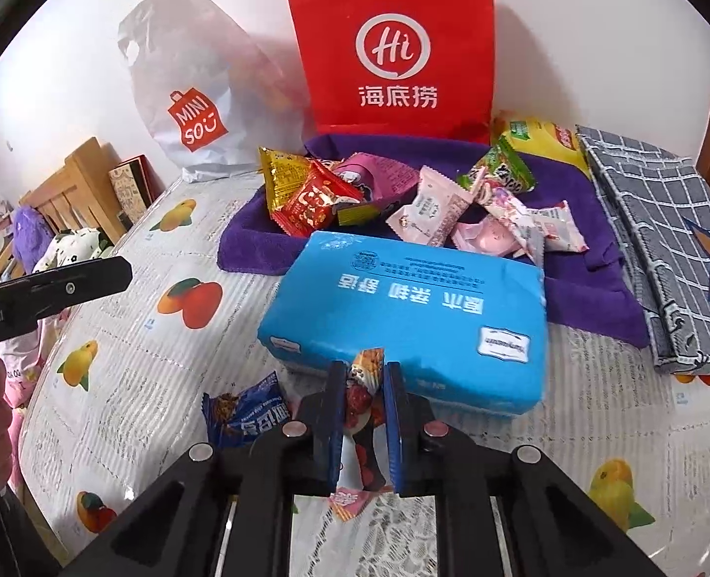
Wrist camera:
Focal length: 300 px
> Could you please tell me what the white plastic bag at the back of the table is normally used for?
Carrying shopping.
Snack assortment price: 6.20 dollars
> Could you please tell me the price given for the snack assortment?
The snack assortment is priced at 6.20 dollars.
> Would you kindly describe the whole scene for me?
A black gripper reaches over a table covered with a fruit-print cloth and holds a small wrapped item between its jaws. Beyond it are a blue pack, a purple cloth holding colourful wrapped snacks, and a folded grey checked cloth on the right. A white plastic bag and a red bag stand at the back against a pale wall.
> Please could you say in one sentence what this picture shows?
The picture shows a black gripper holding a small wrapped item above a table with snacks, bags, cloths and a blue pack on it.
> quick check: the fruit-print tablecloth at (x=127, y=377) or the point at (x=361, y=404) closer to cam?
the point at (x=361, y=404)
